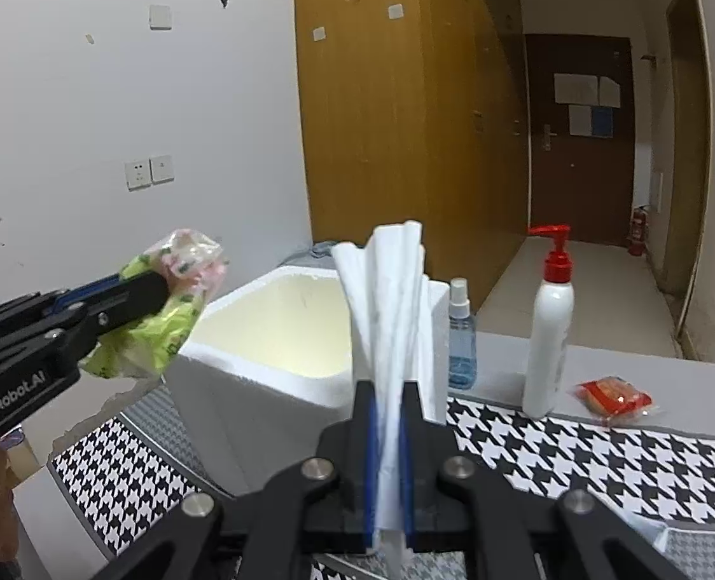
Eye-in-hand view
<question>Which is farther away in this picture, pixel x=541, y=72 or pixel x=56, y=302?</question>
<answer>pixel x=541, y=72</answer>
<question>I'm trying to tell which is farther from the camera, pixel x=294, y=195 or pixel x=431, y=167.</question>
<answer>pixel x=294, y=195</answer>
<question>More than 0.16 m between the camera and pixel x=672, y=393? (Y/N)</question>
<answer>Y</answer>
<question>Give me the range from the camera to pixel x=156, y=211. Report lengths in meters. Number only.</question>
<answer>1.11</answer>
